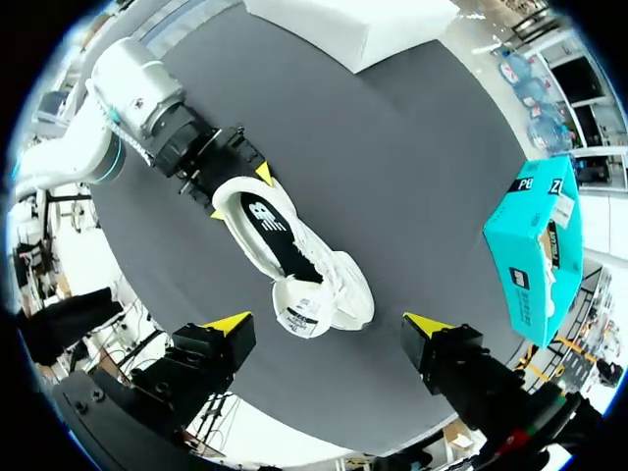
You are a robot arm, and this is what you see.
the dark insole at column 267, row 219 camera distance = 27.9cm
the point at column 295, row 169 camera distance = 31.1cm
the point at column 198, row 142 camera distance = 18.4cm
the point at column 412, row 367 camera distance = 38.9cm
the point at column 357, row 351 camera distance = 36.9cm
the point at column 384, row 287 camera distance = 35.0cm
